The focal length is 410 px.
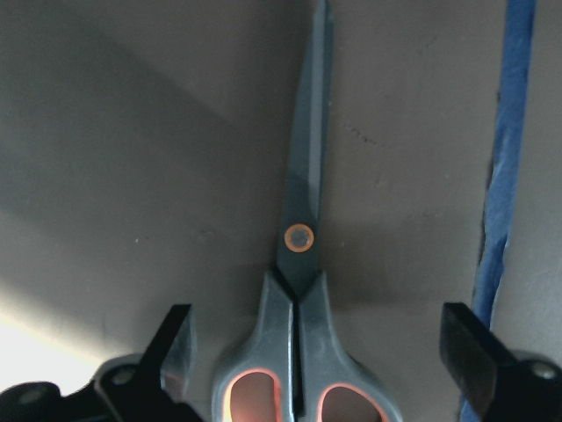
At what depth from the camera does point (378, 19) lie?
0.136 metres

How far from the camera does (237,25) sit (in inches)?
5.35

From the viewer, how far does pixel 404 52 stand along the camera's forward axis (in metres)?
0.139

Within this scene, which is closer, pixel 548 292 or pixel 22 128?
pixel 22 128

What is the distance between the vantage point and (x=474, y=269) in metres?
0.160

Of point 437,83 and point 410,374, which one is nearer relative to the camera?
point 437,83

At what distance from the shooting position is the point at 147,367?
9.9cm

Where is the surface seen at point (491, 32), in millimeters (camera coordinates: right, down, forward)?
(69, -60, 138)

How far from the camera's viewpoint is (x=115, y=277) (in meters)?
0.158

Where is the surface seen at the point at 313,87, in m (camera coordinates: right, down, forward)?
(0.009, -0.041, 0.139)

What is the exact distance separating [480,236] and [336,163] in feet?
0.205

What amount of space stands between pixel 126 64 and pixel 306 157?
68 mm

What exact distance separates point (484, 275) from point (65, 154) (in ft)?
0.536

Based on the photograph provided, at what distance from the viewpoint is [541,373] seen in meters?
0.095

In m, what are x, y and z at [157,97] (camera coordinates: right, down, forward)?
(-0.045, -0.039, 0.141)

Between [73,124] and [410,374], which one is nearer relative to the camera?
[73,124]

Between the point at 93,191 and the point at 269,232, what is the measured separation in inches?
2.58

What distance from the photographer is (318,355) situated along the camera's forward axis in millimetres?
155

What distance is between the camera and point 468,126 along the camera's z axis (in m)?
0.146

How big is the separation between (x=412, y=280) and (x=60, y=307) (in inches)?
5.45

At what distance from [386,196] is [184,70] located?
0.084m
